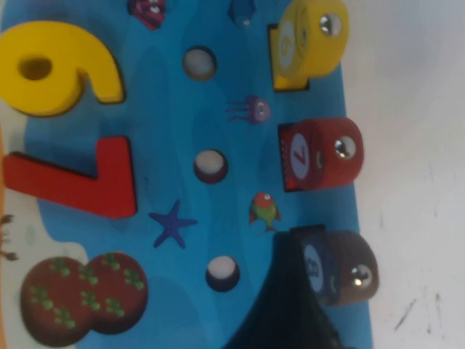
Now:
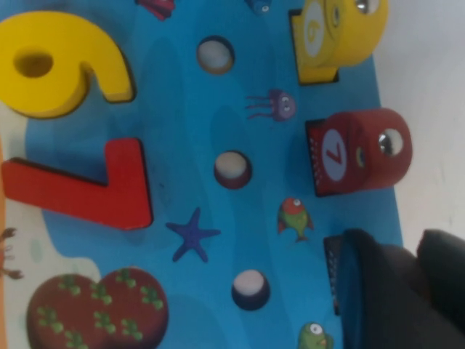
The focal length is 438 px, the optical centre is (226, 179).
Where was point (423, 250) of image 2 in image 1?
on the gripper
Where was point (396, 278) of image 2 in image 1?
on the gripper
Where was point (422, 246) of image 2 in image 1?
on the gripper
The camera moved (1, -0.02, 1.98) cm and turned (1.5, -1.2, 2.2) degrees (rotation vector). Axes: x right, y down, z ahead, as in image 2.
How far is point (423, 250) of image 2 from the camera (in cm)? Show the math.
Match in image 1: it moves with the camera, so can't triangulate
Estimated depth: about 10.9 cm
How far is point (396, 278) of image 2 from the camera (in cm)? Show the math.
Match in image 1: it moves with the camera, so can't triangulate
Estimated depth: about 8.7 cm
